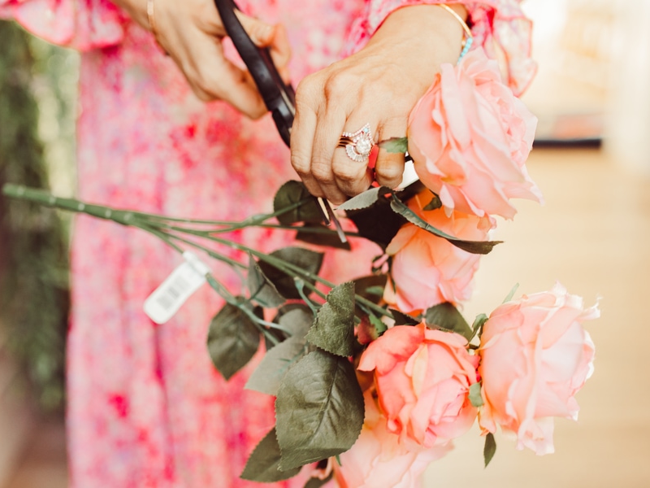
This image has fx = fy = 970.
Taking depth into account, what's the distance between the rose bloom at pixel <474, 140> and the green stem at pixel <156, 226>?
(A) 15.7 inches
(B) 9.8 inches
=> (B) 9.8 inches
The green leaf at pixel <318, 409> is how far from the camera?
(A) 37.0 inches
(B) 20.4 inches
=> (B) 20.4 inches
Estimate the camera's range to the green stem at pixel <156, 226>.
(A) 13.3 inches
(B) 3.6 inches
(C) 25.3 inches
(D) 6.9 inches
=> (C) 25.3 inches
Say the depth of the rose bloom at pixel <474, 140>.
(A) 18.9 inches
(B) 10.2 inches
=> (A) 18.9 inches
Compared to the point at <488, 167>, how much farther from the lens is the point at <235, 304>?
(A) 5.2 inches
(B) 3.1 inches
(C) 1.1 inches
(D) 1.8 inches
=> (A) 5.2 inches
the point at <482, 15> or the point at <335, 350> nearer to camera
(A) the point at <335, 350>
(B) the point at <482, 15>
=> (A) the point at <335, 350>
